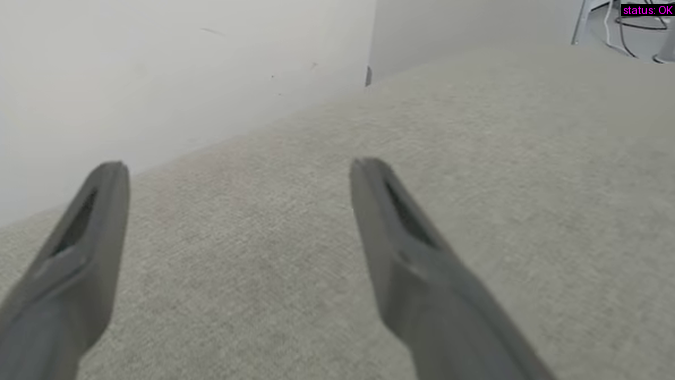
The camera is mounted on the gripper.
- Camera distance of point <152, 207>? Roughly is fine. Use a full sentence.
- Looking through the camera, point <152, 207> is about 265 mm away.
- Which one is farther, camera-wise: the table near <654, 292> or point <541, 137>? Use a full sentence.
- Of the table near <654, 292> and point <541, 137>, the more distant from the viewpoint is point <541, 137>.
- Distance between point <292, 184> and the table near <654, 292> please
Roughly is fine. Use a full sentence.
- The direct distance between point <292, 184> and the table near <654, 292> works out to 155 mm.
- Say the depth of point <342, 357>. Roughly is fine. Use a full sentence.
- From the viewpoint of this photo, point <342, 357> is 198 mm away.
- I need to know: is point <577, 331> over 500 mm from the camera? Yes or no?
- No.
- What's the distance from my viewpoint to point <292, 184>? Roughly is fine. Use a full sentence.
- The depth at point <292, 184> is 290 mm.
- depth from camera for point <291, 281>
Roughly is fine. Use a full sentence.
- The estimated depth of point <291, 281> from the camera is 227 mm.
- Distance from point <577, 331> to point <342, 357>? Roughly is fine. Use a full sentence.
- The actual distance between point <342, 357> and point <577, 331> is close to 84 mm.
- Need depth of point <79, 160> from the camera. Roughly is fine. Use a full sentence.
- The distance from the camera to point <79, 160> is 410 mm.
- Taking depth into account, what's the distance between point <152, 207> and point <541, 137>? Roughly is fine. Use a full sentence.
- The straight-line distance between point <152, 207> and point <541, 137> is 232 mm.
